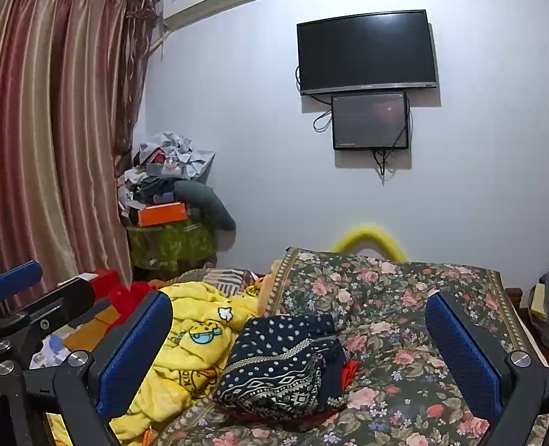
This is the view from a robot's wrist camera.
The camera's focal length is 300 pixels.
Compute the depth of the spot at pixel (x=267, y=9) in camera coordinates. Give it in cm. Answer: 152.0 cm.
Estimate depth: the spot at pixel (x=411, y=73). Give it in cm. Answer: 121.5 cm or so.
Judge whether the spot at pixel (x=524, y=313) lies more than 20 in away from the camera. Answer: yes
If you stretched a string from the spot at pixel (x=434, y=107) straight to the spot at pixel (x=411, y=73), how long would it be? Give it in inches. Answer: It comes to 8.2 in.
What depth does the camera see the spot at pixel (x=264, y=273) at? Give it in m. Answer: It's 1.937 m away.
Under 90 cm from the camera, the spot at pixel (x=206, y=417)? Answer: yes
